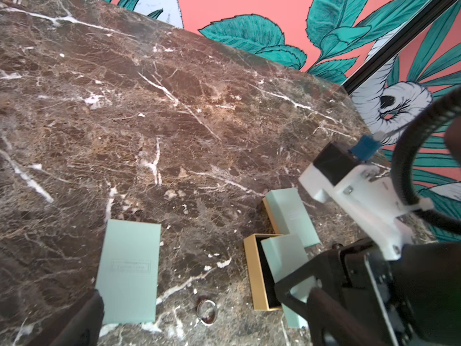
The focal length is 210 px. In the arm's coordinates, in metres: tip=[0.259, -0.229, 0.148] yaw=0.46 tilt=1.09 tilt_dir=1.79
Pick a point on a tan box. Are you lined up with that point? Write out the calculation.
Tan box: at (267, 302)
Spot straight below the gripper: (150, 311)
Offset right in the picture ~ 0.127 m
Offset up in the picture ~ 0.010 m
Picture right, in the arm's axes = (cos(yaw), sin(yaw)) = (cos(0.46), sin(0.46)) = (0.896, 0.444)
Picture up, in the arm's axes = (-sin(yaw), cos(yaw)) = (-0.444, 0.896)
Move = offset right * picture right + offset up * picture up = 0.127 * (0.896, 0.444) + 0.010 * (-0.444, 0.896) = (0.109, 0.065) m
Goal = tip + move = (0.259, -0.229) + (0.109, 0.065) = (0.368, -0.164) m
Length of the move = sqrt(0.109**2 + 0.065**2) = 0.127 m
Lined up (within 0.02 m)? 0.127 >= 0.02, so no
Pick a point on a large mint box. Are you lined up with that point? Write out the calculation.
Large mint box: at (128, 268)
Spot straight below the gripper: (150, 311)
Offset right in the picture ~ -0.024 m
Offset up in the picture ~ 0.030 m
Picture right, in the arm's axes = (cos(yaw), sin(yaw)) = (cos(0.46), sin(0.46)) = (0.896, 0.444)
Picture up, in the arm's axes = (-sin(yaw), cos(yaw)) = (-0.444, 0.896)
Move = offset right * picture right + offset up * picture up = -0.024 * (0.896, 0.444) + 0.030 * (-0.444, 0.896) = (-0.035, 0.016) m
Goal = tip + move = (0.259, -0.229) + (-0.035, 0.016) = (0.224, -0.213) m
Length of the move = sqrt((-0.035)**2 + 0.016**2) = 0.038 m
Lined up (within 0.02 m)? 0.038 >= 0.02, so no
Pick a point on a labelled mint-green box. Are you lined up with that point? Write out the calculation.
Labelled mint-green box: at (283, 247)
Spot straight below the gripper: (150, 311)
Offset right in the picture ~ 0.139 m
Offset up in the picture ~ 0.060 m
Picture right, in the arm's axes = (cos(yaw), sin(yaw)) = (cos(0.46), sin(0.46)) = (0.896, 0.444)
Picture up, in the arm's axes = (-sin(yaw), cos(yaw)) = (-0.444, 0.896)
Move = offset right * picture right + offset up * picture up = 0.139 * (0.896, 0.444) + 0.060 * (-0.444, 0.896) = (0.098, 0.115) m
Goal = tip + move = (0.259, -0.229) + (0.098, 0.115) = (0.357, -0.114) m
Length of the move = sqrt(0.098**2 + 0.115**2) = 0.151 m
Lined up (within 0.02 m)? 0.151 >= 0.02, so no
